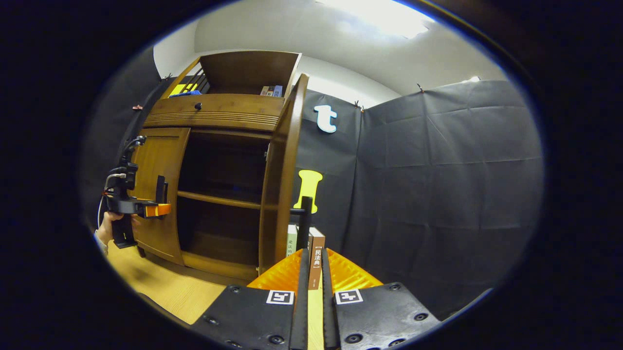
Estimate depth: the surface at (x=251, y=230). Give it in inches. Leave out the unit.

26.7

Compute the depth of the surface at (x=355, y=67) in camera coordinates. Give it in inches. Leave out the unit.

64.1

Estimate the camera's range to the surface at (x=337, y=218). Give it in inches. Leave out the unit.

41.0

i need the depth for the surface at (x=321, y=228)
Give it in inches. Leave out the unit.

39.5

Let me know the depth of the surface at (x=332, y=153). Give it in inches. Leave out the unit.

42.1

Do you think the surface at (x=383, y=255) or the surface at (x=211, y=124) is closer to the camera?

surface at (x=211, y=124)

